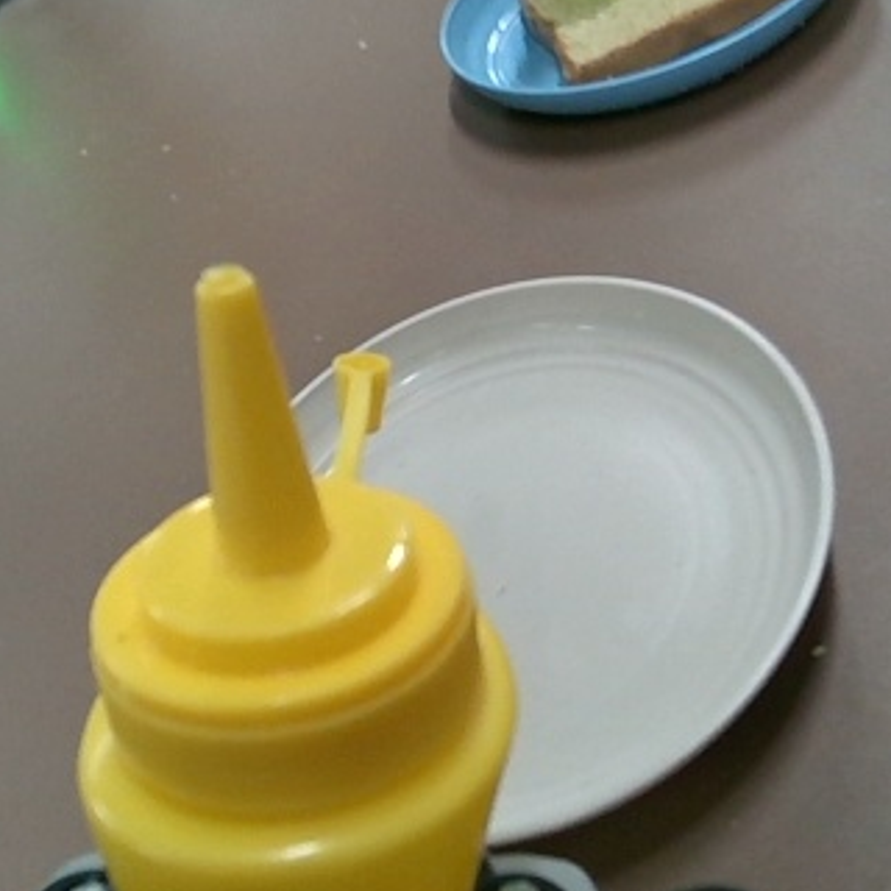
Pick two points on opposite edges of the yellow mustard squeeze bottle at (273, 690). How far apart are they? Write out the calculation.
Actual size ≈ 4.2 cm
Edge pixels: (92, 644), (507, 751)
Size in pixels = √((507 − 92)² + (751 − 644)²) = 429 px
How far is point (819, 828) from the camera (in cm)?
24.6
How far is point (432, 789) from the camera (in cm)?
10.1
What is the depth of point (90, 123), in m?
0.702
